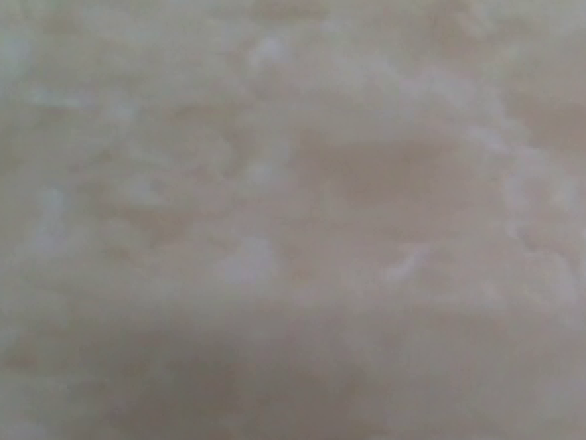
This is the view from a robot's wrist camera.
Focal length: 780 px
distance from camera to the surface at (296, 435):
214 millimetres
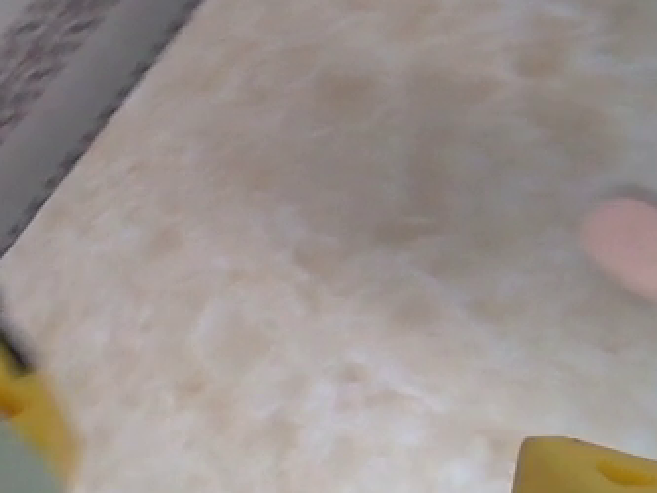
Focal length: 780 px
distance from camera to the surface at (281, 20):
661 millimetres
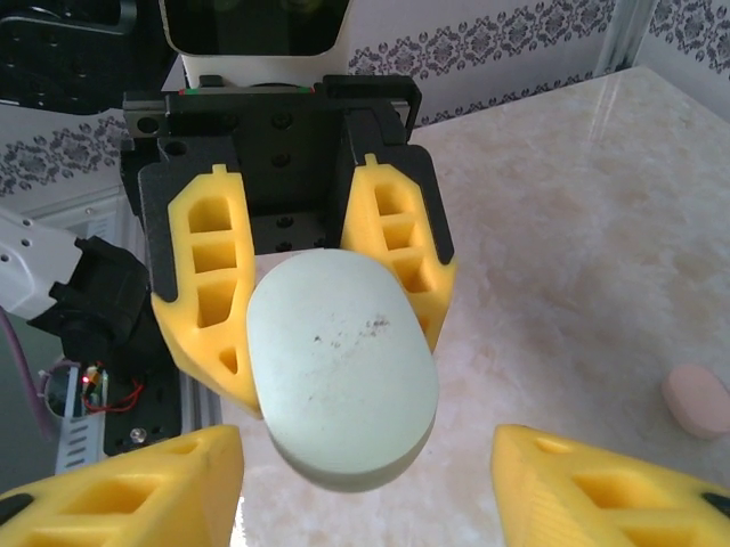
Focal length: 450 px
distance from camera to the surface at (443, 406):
408 millimetres
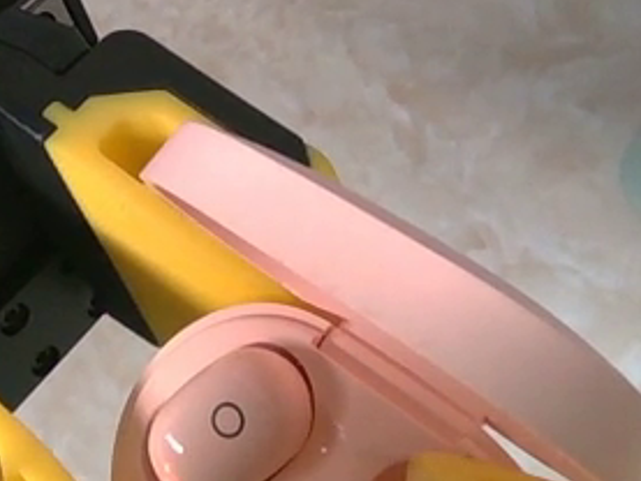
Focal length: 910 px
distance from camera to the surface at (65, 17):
163 millimetres
